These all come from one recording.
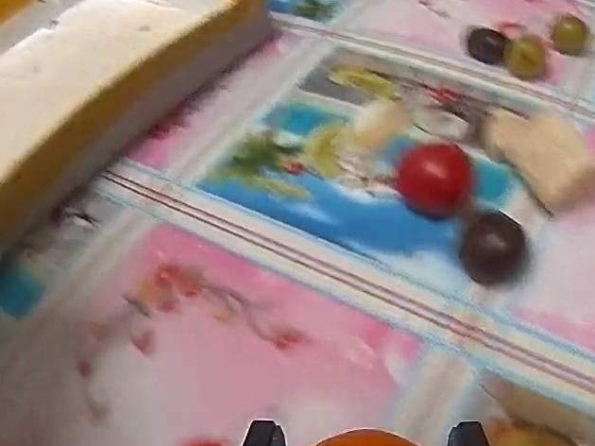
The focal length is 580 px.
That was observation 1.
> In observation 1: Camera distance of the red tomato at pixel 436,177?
21.6 centimeters
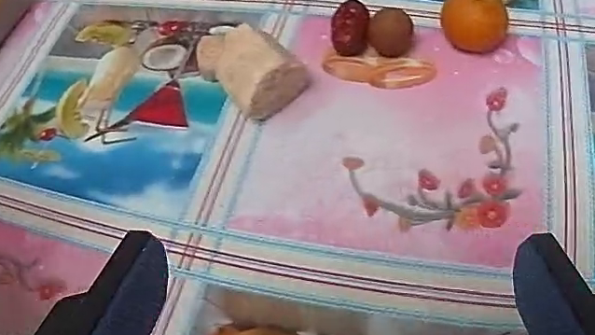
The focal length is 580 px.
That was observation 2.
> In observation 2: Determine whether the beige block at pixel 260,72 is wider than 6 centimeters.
Nope
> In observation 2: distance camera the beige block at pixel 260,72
23.6 centimeters
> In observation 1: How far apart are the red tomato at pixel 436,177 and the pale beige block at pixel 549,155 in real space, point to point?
4.8 centimeters
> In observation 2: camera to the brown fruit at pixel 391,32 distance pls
26.2 centimeters
